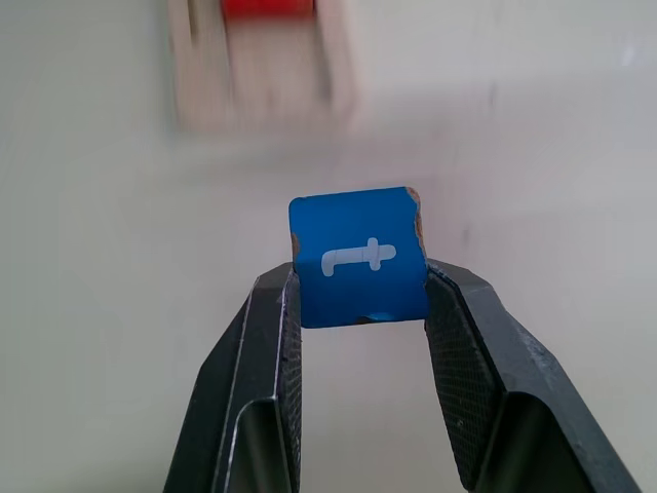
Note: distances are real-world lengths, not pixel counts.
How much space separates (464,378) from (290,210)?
0.179 feet

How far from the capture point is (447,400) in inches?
3.15

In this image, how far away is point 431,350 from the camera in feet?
0.311

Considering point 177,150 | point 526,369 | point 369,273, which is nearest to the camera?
point 526,369

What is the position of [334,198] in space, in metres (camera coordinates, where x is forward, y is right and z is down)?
(0.099, 0.003, -0.012)

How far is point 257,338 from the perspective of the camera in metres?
0.068

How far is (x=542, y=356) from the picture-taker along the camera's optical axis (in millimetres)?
63

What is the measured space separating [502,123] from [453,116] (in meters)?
0.019

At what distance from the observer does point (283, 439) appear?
2.47 inches

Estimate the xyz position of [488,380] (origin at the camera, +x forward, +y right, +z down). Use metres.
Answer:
(0.061, 0.025, 0.020)

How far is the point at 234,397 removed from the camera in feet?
0.197

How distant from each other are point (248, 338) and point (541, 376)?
4.6 centimetres

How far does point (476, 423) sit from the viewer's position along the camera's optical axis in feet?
0.212

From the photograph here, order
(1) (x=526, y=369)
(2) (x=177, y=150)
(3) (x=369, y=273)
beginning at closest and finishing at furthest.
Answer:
(1) (x=526, y=369) < (3) (x=369, y=273) < (2) (x=177, y=150)

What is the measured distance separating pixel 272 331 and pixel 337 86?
0.337ft

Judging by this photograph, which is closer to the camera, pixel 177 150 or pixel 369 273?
pixel 369 273

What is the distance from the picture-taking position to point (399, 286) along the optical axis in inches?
3.64

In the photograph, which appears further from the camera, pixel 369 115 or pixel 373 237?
pixel 369 115

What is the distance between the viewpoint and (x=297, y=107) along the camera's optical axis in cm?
14.0

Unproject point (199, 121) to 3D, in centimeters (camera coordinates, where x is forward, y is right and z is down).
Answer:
(13.7, -4.2, -4.2)

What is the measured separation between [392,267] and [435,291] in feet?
0.037

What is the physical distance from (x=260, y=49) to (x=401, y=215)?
0.086 meters

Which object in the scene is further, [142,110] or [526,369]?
[142,110]
